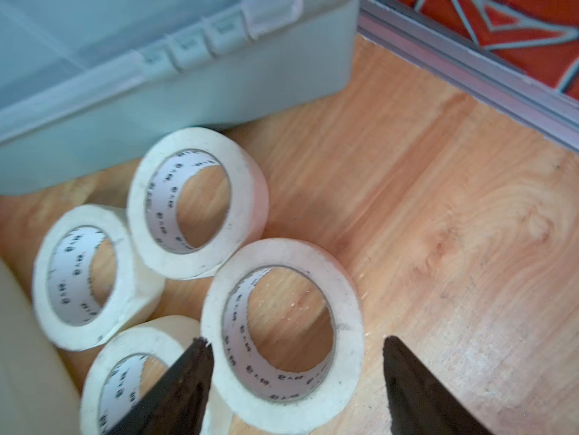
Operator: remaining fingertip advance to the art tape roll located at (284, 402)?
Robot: Around 2.7 cm to go.
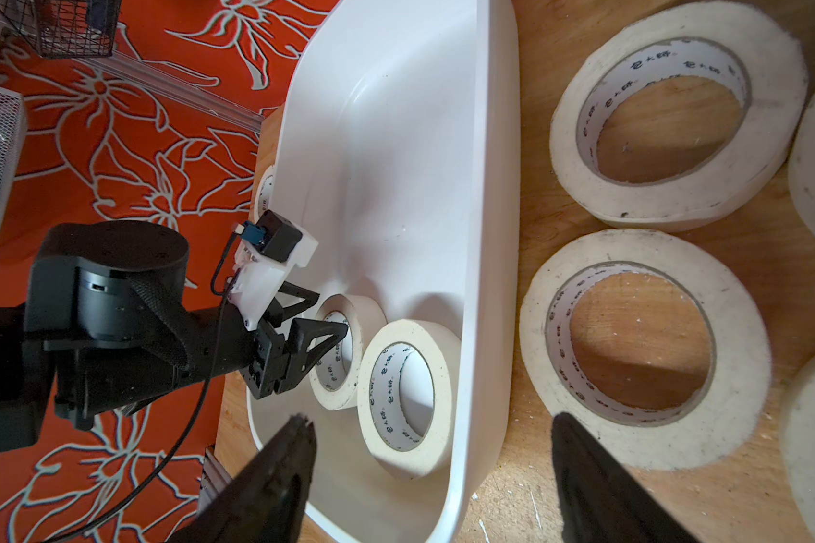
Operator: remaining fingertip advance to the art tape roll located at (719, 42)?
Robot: Around 13.4 cm to go.
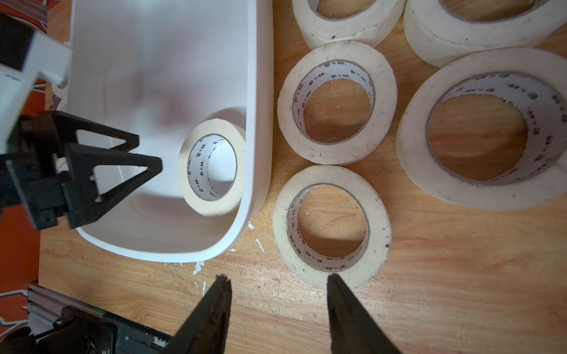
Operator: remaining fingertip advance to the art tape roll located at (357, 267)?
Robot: Around 6.6 cm to go.
